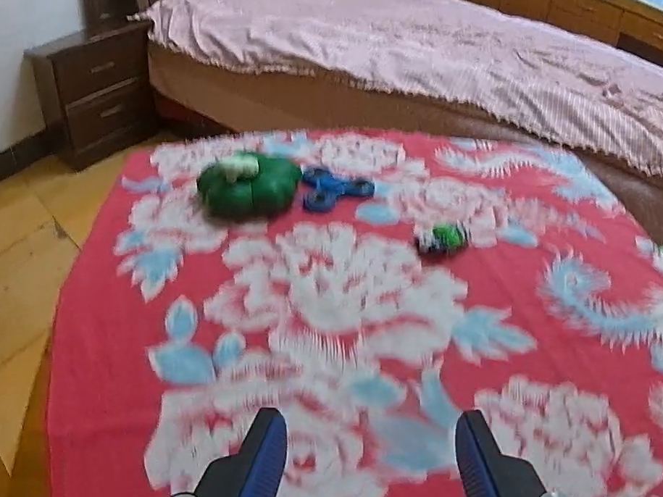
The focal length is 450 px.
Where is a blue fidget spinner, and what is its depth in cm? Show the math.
Position in the image: (331, 187)
Endpoints: (312, 189), (374, 189)
Size in the image = 374 - 312 = 62 px
Real size ≈ 5.7 cm
Distance = focal length · real size / size in the image = 450 · 5.7 / 62 = 41.4 cm
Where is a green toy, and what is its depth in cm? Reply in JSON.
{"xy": [238, 187], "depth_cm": 35.4}
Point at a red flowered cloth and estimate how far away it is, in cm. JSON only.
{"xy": [597, 367], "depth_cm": 29.0}
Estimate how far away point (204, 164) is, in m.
0.430
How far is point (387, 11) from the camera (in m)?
1.572
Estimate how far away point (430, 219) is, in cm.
39.3
